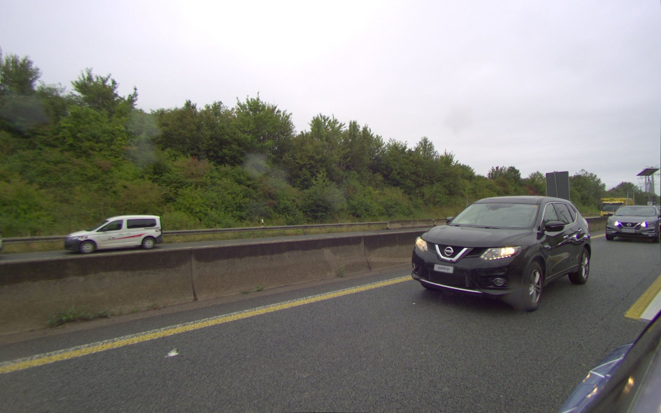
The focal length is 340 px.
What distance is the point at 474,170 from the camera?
71.8 meters

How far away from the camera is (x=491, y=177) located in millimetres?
79651

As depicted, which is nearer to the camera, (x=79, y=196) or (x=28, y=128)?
(x=79, y=196)

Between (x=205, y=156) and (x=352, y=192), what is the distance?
1730 cm

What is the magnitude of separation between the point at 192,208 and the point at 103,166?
7.62 m

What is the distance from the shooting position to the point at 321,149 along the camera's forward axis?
4236 cm

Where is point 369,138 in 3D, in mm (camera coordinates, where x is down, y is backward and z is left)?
(-9241, -51024, -6568)

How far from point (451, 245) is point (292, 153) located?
34674mm

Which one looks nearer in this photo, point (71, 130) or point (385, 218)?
point (71, 130)

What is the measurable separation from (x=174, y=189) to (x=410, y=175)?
1359 inches

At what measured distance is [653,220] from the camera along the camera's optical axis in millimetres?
14224

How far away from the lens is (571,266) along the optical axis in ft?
20.0

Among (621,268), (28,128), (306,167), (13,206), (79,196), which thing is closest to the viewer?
(621,268)

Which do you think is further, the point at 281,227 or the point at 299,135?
the point at 299,135

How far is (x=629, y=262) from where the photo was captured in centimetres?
895

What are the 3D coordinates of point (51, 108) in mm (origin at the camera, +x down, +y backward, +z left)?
(-7281, -27537, 22160)

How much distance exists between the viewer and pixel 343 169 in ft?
154

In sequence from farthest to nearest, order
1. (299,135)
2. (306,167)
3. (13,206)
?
1. (299,135)
2. (306,167)
3. (13,206)

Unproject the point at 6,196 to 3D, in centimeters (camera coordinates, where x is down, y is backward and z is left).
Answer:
(-35, -1995, 1868)

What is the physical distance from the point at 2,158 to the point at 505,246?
1272 inches

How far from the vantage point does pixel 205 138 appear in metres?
32.3

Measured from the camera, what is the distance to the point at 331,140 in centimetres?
4408

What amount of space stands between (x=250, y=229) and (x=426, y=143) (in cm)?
3931
